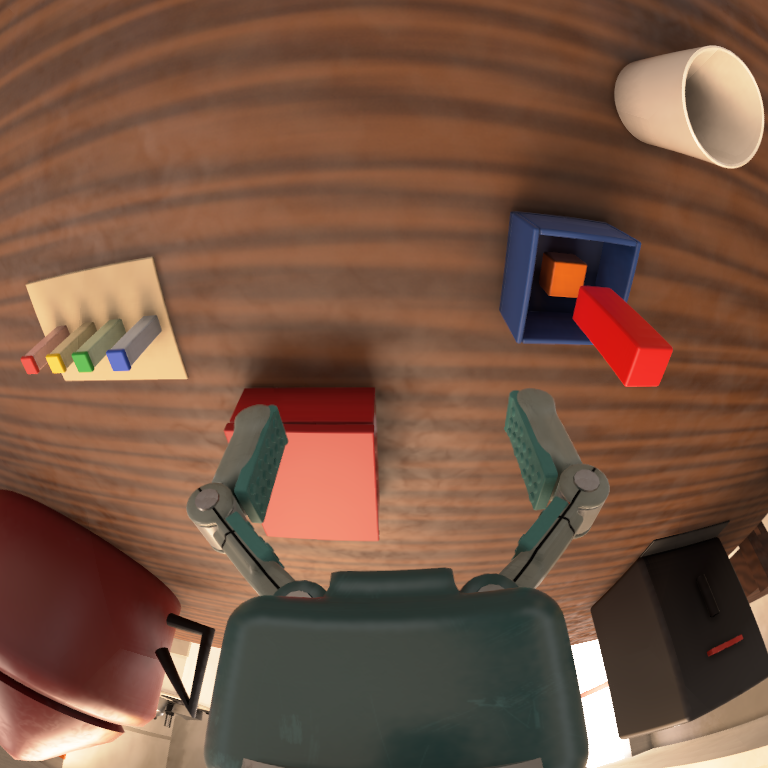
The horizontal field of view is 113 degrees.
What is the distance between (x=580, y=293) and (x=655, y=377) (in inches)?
3.36

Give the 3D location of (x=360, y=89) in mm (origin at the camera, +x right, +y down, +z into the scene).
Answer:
(-18, -225, 239)

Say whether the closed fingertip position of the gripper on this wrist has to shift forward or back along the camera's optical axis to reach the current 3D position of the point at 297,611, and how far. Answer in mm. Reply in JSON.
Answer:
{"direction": "back", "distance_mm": 67}

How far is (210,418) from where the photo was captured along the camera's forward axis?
438mm

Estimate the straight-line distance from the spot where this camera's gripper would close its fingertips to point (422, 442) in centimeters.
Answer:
34.3

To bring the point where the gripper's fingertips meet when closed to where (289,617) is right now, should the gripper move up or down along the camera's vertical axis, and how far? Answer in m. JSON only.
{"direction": "down", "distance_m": 0.026}

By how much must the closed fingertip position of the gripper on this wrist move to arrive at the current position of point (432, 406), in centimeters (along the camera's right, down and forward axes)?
(5.0, 1.5, 30.2)

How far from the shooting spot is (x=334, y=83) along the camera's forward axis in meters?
0.236

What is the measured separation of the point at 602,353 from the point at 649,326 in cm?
3.6

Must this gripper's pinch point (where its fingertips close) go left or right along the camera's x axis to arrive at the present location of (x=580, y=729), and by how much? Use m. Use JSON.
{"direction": "right", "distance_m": 0.024}

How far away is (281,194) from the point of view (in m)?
0.290

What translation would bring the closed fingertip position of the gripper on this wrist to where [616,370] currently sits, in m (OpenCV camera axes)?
(0.136, -0.018, 0.086)

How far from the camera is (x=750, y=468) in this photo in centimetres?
51.9

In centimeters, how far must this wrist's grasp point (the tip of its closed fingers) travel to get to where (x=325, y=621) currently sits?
7.4

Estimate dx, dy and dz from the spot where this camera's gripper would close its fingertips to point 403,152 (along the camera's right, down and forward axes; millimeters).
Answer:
(12, -192, 151)

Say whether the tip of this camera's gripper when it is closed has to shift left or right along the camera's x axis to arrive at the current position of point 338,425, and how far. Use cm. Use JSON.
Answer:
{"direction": "left", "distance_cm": 4.5}

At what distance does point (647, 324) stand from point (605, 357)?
3.5 centimetres

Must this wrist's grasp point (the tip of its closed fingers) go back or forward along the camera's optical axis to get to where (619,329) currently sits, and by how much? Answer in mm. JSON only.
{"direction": "forward", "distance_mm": 81}

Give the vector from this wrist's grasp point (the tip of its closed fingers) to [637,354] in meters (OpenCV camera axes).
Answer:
(0.137, -0.026, 0.064)

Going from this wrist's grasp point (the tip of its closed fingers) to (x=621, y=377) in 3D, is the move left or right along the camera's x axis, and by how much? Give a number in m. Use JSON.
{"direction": "right", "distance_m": 0.136}
